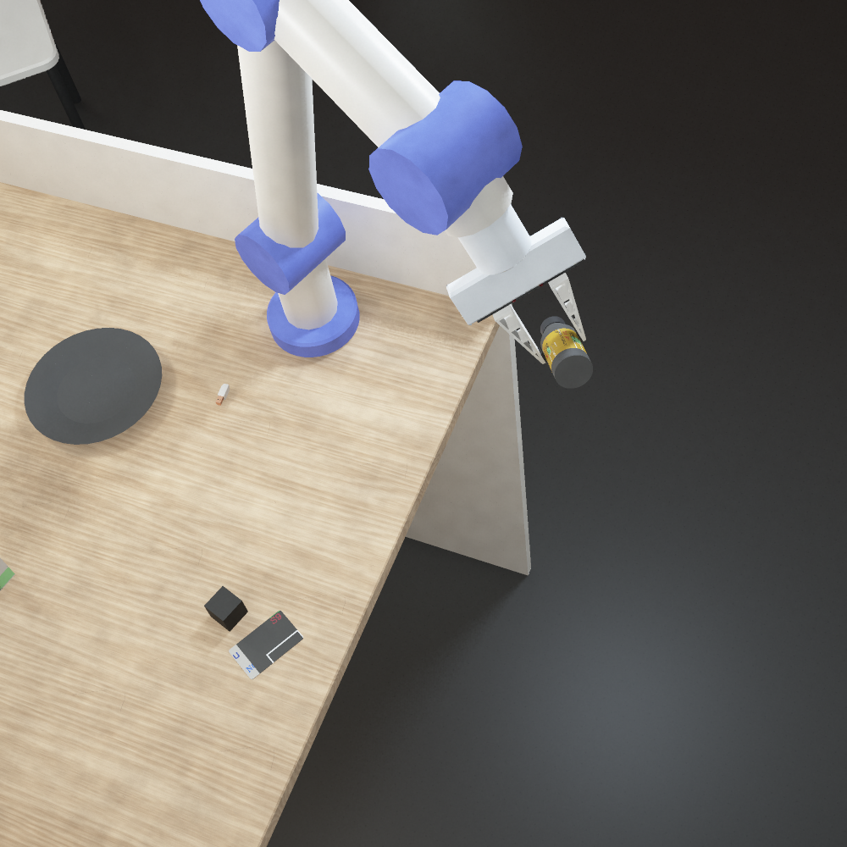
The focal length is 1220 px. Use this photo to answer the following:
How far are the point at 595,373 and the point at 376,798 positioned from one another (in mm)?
1106

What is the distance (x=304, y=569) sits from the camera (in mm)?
1644

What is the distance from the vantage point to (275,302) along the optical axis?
185.0 cm

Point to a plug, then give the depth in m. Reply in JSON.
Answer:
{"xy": [223, 394], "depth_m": 1.800}

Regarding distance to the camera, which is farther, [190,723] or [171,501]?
[171,501]

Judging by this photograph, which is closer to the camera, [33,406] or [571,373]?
[571,373]

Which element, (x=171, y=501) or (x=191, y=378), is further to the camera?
(x=191, y=378)

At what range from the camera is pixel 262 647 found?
5.213 feet

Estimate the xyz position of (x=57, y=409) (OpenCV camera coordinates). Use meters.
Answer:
(-0.549, -0.021, 1.823)

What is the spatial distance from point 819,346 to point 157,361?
5.530ft

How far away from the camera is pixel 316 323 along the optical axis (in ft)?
5.930

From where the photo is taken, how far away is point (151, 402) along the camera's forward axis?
1.796 m

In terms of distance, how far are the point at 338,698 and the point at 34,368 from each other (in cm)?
102.9

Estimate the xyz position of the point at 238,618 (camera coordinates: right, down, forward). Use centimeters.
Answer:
(-24.4, 25.8, 160.7)

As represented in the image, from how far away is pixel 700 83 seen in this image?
336.3cm

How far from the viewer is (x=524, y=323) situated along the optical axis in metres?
2.990

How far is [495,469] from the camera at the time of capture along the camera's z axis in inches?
89.86

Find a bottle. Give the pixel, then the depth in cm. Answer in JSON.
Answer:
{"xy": [565, 353], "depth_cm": 133.5}

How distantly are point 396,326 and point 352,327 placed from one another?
0.068 m
